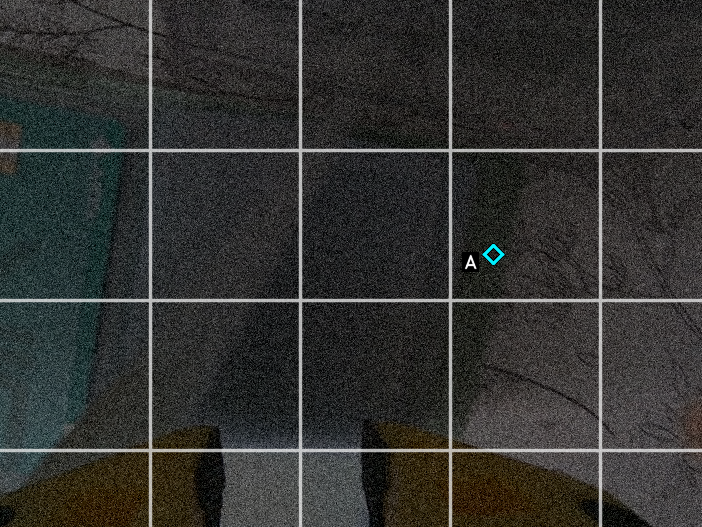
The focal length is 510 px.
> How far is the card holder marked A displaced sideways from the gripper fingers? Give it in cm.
right by 4.9 centimeters
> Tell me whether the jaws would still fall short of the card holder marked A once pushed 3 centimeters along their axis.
yep
